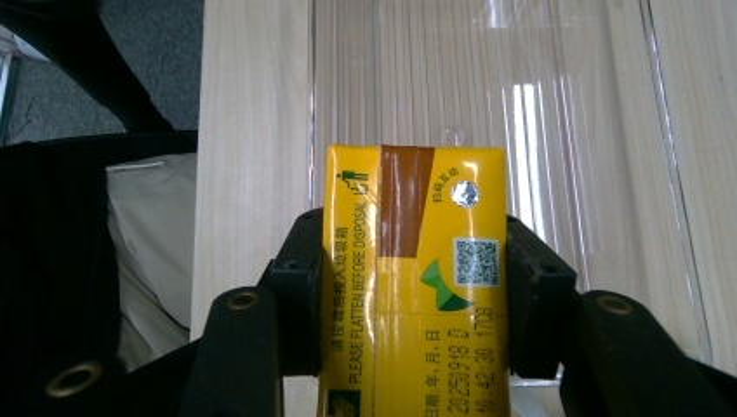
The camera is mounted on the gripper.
Operator: The spot at <59, 136> and the sharp carton at <409, 287>: which one is nearer to the camera?
Robot: The sharp carton at <409, 287>.
Operator: What's the z-distance of the spot at <285, 152> from the camera, in centimetres?
Robot: About 24.2 centimetres.
Operator: Depth estimate for the spot at <544, 197>, please. In centimetres, please.
Robot: About 23.4 centimetres.
Operator: Estimate depth: the spot at <664, 188>. In centimetres, please.
Robot: About 23.3 centimetres.
Operator: Compare the depth of the spot at <164, 162> and the spot at <543, 296>. Which is farther?
Robot: The spot at <164, 162>.
